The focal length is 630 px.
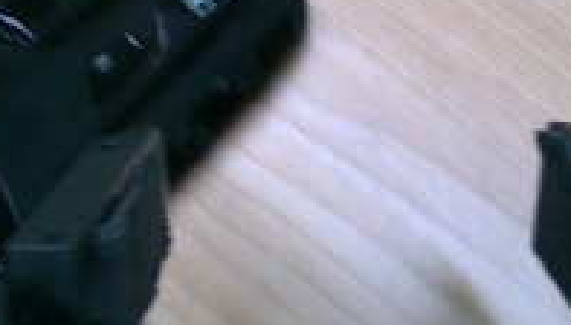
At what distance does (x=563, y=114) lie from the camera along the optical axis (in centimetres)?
14.3

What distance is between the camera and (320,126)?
0.462ft

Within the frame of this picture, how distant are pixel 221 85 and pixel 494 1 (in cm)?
7.4

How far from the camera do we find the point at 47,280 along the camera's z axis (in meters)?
0.065

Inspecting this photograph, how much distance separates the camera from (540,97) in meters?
0.145

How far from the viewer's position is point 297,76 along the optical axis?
0.146 meters

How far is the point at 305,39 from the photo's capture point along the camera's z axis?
0.495ft

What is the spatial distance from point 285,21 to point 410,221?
0.053 meters

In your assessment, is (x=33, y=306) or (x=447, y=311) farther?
(x=447, y=311)

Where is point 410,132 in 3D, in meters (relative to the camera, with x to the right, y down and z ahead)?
(0.028, -0.007, 0.141)

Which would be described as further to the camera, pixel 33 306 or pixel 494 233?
pixel 494 233

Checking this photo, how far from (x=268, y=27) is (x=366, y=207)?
0.045 metres

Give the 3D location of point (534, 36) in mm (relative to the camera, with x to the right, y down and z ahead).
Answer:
(62, -31, 152)

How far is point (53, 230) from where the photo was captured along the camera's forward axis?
6.7 cm

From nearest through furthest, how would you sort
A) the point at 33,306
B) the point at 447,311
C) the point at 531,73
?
the point at 33,306 < the point at 447,311 < the point at 531,73

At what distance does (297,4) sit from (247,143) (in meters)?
0.035

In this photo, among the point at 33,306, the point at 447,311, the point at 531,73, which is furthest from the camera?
the point at 531,73

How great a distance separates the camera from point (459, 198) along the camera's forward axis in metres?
0.134

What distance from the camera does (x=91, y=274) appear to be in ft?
0.219

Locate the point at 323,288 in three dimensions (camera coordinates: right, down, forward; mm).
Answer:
(8, 25, 126)

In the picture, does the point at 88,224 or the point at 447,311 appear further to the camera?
the point at 447,311

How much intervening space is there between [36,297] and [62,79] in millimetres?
74
